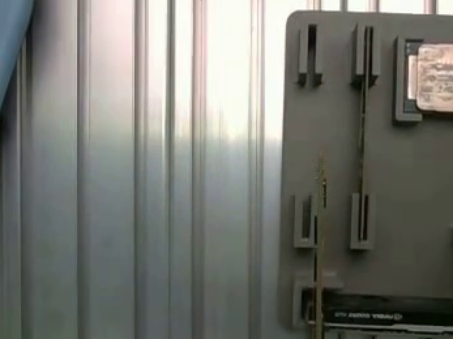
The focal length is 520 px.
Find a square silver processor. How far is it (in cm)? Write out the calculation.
Location: (448, 86)
Opposite edges: (448, 44), (448, 111)
Size in pixels = 111 − 44 = 67 px
Actual size ≈ 4.3 cm
Depth = focal length × actual size / size in pixels = 520 × 4.3 / 67 = 33.4 cm
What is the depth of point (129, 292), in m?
0.355
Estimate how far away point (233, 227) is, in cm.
35.4
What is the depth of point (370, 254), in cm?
34.7
